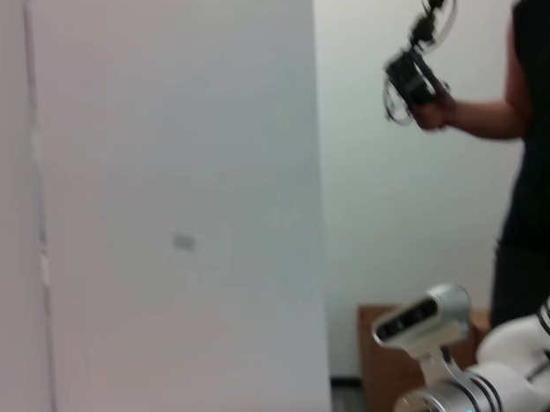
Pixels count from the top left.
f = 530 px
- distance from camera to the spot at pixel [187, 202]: 2.6 ft
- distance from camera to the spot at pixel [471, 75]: 9.3 ft
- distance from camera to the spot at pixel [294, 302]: 2.6 ft
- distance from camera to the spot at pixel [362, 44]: 9.2 ft
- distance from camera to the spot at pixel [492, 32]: 9.3 ft
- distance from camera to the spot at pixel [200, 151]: 2.6 ft
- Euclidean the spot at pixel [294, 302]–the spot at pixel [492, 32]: 8.3 ft
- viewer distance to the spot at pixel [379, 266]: 9.7 ft
